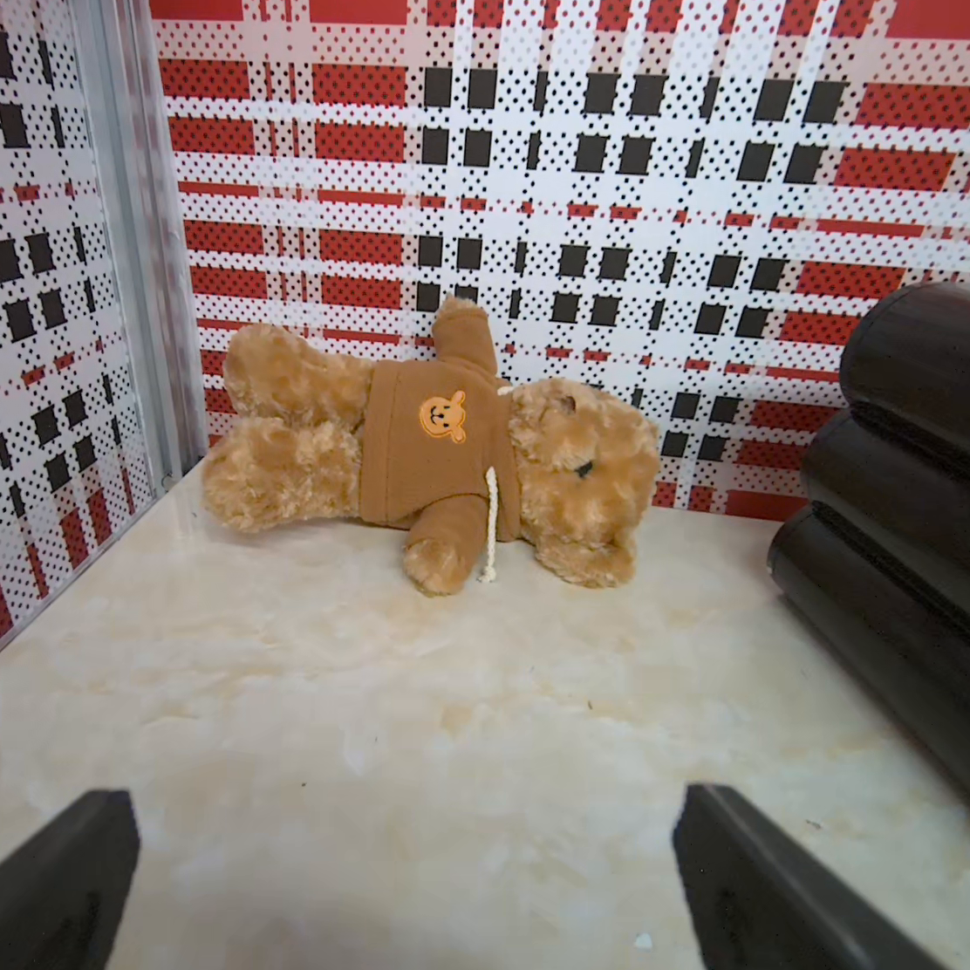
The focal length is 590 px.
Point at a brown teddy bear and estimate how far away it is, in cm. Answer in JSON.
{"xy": [414, 445], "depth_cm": 38.5}
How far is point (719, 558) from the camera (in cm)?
40.9
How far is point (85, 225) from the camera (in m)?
0.42
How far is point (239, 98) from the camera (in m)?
0.44
